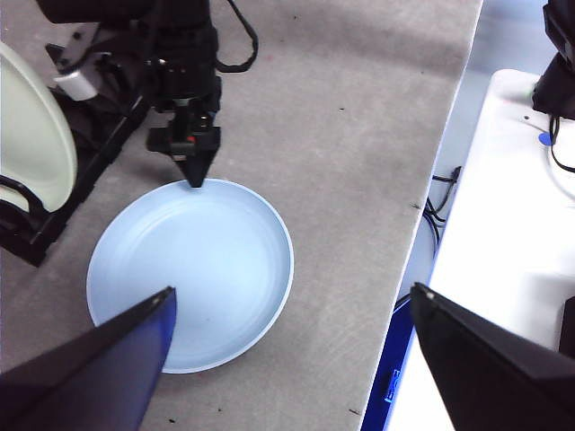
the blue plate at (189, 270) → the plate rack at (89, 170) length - 17cm
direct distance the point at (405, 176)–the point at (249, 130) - 20cm
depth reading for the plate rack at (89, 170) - 46cm
